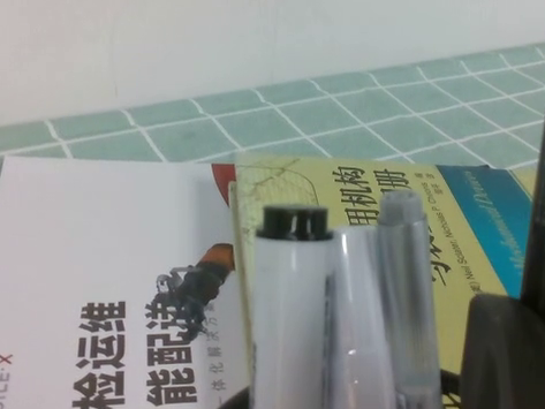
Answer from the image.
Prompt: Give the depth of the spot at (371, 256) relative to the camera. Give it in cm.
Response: 13.1 cm

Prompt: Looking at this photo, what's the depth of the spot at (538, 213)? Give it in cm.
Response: 10.9 cm

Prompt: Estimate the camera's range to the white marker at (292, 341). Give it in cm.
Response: 12.7 cm

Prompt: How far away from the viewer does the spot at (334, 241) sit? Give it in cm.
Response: 13.0 cm

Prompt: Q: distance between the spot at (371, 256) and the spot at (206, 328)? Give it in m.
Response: 0.169 m

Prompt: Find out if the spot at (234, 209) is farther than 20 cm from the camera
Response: Yes

